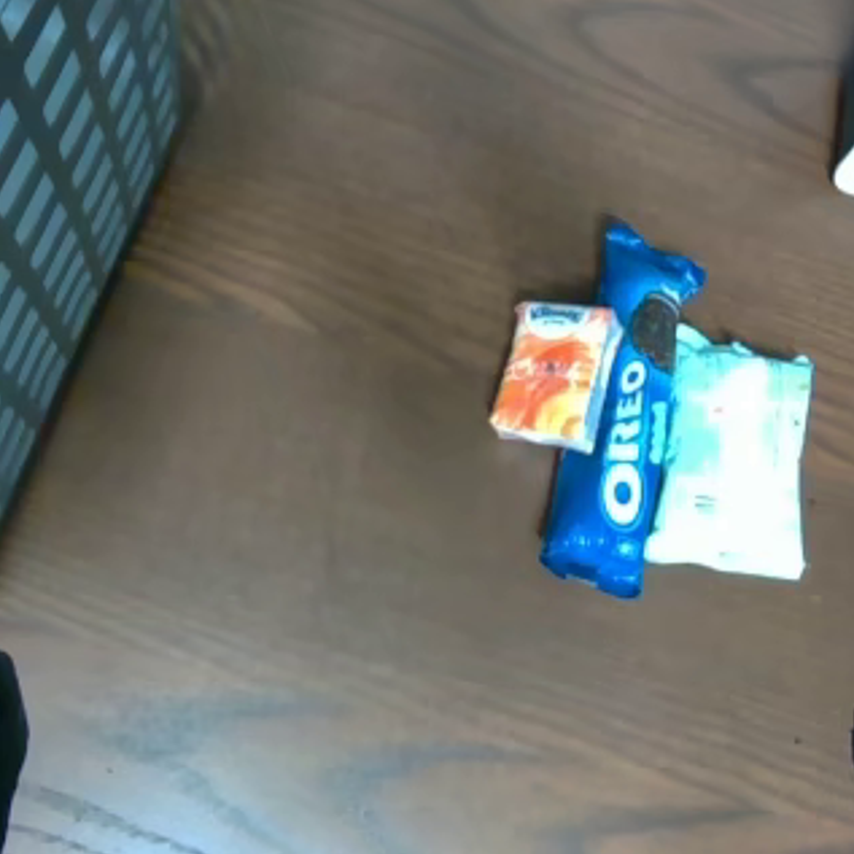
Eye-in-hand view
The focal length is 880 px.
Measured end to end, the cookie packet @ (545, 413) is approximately seven centimetres.
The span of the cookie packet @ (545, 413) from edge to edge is five centimetres.
